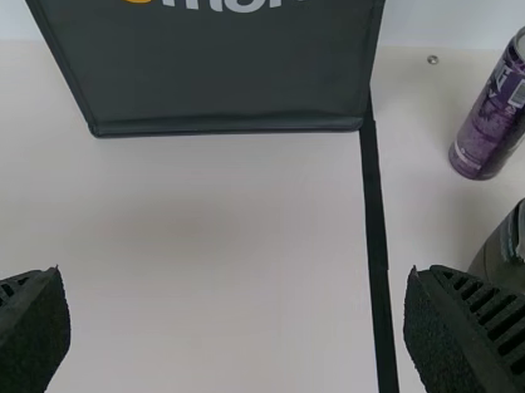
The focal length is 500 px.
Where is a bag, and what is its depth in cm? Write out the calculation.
Position in the image: (172, 42)
Edges: (47, 42), (376, 42)
Span in pixels = 376 - 47 = 329 px
Physical span ≈ 28.2 cm
Distance from the camera = focal length · physical span / span in pixels = 500 · 28.2 / 329 = 42.9 cm
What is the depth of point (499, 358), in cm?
8.0
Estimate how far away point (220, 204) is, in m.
0.497
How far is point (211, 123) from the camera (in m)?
0.516
